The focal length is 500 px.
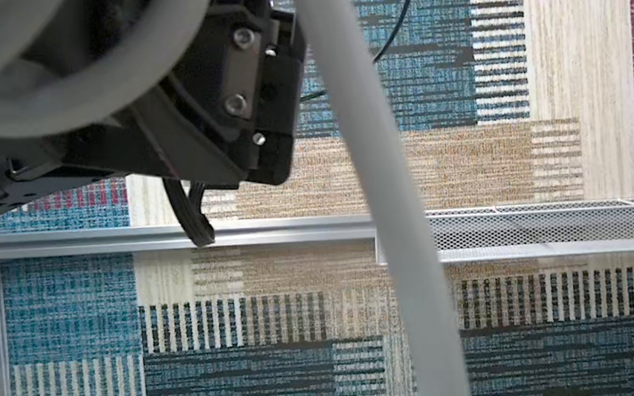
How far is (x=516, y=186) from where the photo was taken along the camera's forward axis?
0.620 m

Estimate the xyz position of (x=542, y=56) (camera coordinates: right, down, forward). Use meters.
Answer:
(0.294, -0.175, 0.607)

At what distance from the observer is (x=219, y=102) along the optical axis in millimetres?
198

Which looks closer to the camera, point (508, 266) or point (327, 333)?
point (508, 266)

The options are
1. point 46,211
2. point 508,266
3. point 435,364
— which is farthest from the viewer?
point 46,211

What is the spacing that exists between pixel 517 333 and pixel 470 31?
0.379m

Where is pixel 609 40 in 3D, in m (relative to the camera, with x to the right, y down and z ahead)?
(0.380, -0.195, 0.582)

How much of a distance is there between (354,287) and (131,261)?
299mm

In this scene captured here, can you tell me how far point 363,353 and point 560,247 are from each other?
0.296m

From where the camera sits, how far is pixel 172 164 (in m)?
0.190

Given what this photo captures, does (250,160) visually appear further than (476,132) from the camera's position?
No

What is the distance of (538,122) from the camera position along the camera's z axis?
61.0 cm

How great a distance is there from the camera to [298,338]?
2.322 ft

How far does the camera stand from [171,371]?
0.756 metres

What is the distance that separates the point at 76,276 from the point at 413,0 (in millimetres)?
563

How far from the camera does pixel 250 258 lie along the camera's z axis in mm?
723

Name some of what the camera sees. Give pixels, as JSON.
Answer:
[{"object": "cord", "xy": [374, 147]}]

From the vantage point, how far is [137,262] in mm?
764
